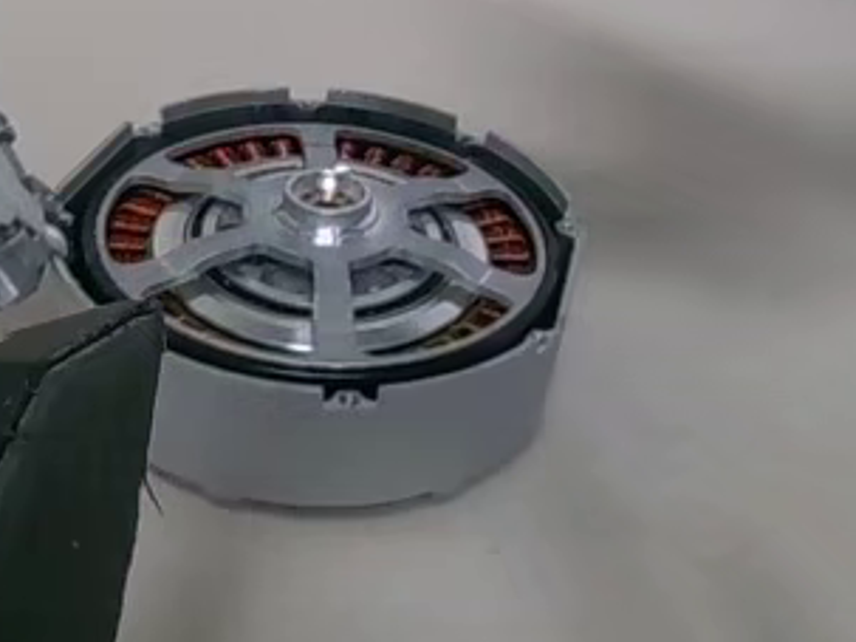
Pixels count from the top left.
Quick check: width of the motor housing (centimeters)? Roughly is fine.
Around 7 cm.
Checking: how far is the motor housing from the spoked rotor (centimeters)? Roughly is fine.
Around 3 cm.
